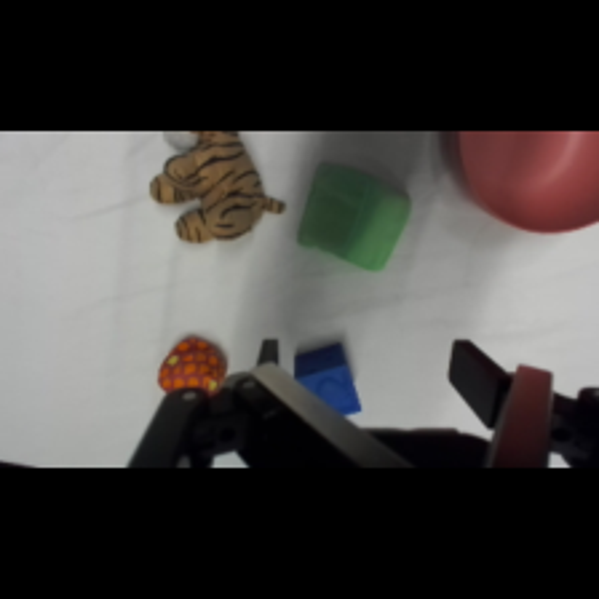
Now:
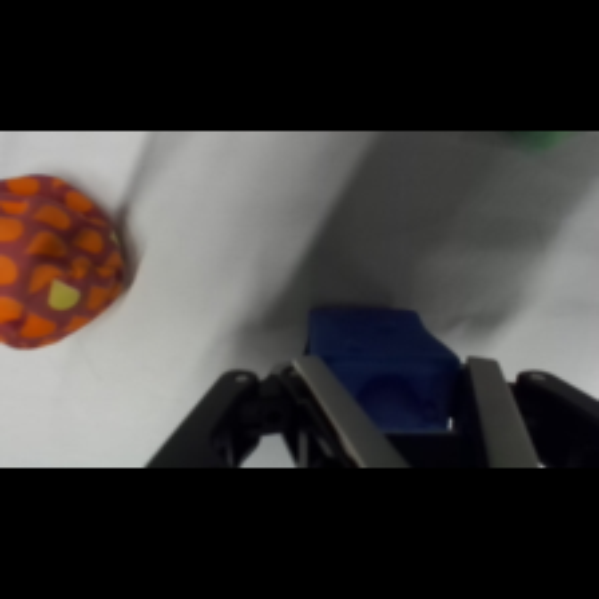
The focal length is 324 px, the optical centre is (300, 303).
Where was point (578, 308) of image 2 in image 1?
[429, 323]
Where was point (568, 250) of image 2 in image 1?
[411, 301]
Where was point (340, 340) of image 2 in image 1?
[317, 372]
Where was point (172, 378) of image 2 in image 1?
hidden
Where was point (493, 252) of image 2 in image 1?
[378, 311]
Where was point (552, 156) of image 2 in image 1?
[385, 269]
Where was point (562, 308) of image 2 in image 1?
[421, 325]
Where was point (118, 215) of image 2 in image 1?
[215, 343]
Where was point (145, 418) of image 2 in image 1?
hidden
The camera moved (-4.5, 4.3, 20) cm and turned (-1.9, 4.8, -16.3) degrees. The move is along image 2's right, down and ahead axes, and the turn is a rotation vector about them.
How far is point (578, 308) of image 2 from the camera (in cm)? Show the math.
In image 1: (429, 323)
Lens distortion: small
With the camera's turn undone = (429, 323) rotated by (1.9, -4.8, 16.3) degrees = (390, 342)
Shift in x = 390 - 578 = -188 px
Pixels from centre = 390 - 300 = 90 px
Depth = (focal length · move right - pixels from centre · move ahead) / shift = (324 · (-4.5) - 90 · 20) / (-188) = (-1458 - 1800) / (-188) = -3258 / (-188) = 17.3 cm
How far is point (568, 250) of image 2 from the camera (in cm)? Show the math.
In image 1: (411, 301)
Lens distortion: small
With the camera's turn undone = (411, 301) rotated by (1.9, -4.8, 16.3) degrees = (379, 317)
Shift in x = 379 - 568 = -189 px
Pixels from centre = 379 - 300 = 79 px
Depth = (focal length · move right - pixels from centre · move ahead) / shift = (324 · (-4.5) - 79 · 20) / (-189) = (-1458 - 1580) / (-189) = -3038 / (-189) = 16.1 cm
